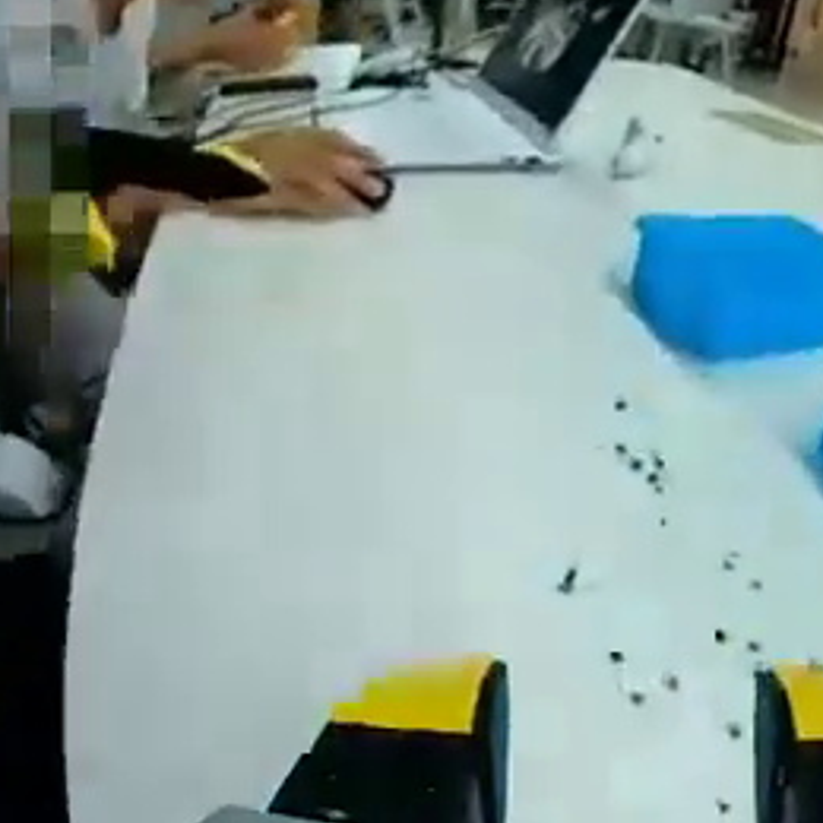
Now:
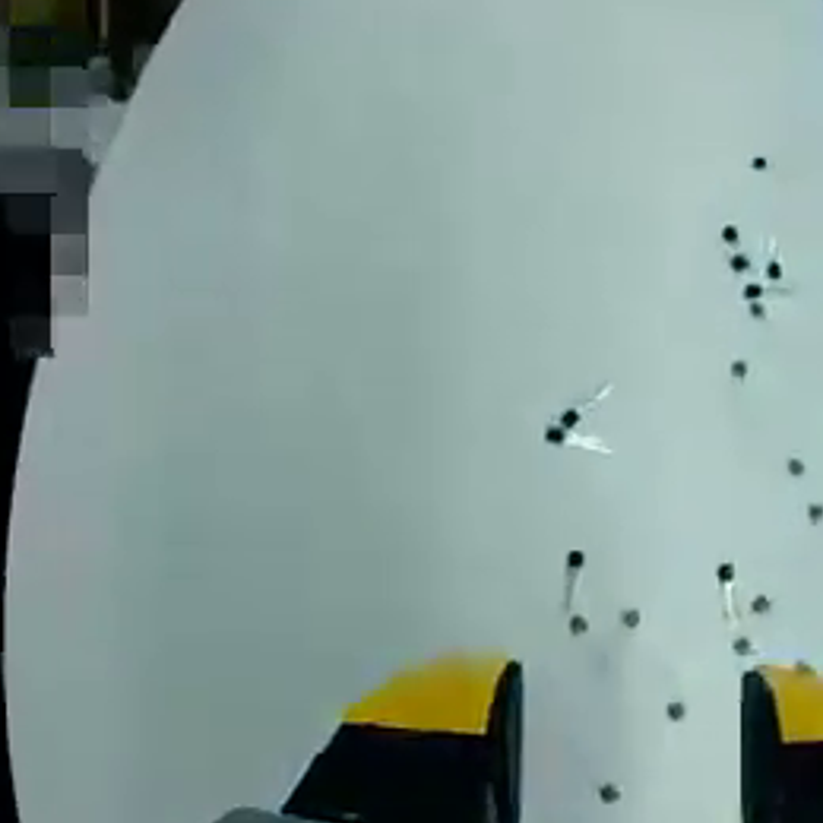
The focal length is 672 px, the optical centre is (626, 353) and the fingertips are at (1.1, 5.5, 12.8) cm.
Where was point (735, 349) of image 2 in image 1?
[657, 512]
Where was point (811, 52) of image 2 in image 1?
[622, 333]
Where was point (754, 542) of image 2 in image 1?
[725, 613]
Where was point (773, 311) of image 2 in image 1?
[667, 486]
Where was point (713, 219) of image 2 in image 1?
[603, 443]
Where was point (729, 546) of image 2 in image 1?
[710, 619]
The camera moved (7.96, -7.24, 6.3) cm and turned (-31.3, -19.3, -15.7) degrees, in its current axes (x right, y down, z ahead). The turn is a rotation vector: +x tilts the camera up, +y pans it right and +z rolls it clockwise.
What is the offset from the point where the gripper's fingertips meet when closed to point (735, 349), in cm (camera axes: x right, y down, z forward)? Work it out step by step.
In image 1: (657, 512)
Lens distortion: small
With the camera's turn undone = (657, 512) rotated by (31.3, 19.3, 15.7) degrees = (907, 171)
Parallax in y = 171 - 349 = -178 px
Pixels from centre = 171 - 353 = -182 px
Depth = (focal length * move down - pixels from centre * move ahead) / parallax = (672 * (-7.24) - (-182) * 6.3) / (-178) = (-4865.28 - (-1146.6)) / (-178) = -3718.68 / (-178) = 20.9 cm
Right of the camera = (x - centre x) * depth / focal length = (735 - 626) * 20.9 / 672 = 3.4 cm
Down from the camera = (y - centre y) * depth / focal length = (349 - 353) * 20.9 / 672 = -0.1 cm
Offset = (right, down, depth) - fingertips = (3.4, -0.1, 20.9) - (1.1, 5.5, 12.8) = (2.3, -5.6, 8.1) cm
Would closing now pinch that exact spot? no
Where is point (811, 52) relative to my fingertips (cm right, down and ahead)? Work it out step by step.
In image 1: (622, 333)
Lens distortion: too large to triangulate
Estimated depth ~ 27.8 cm
Right of the camera ~ 8.5 cm
Down from the camera ~ -13.8 cm
Offset = (right, down, depth) - fingertips = (8.5, -13.8, 27.8) - (1.1, 5.5, 12.8) = (7.4, -19.3, 15.0) cm
Would closing now pinch that exact spot? no
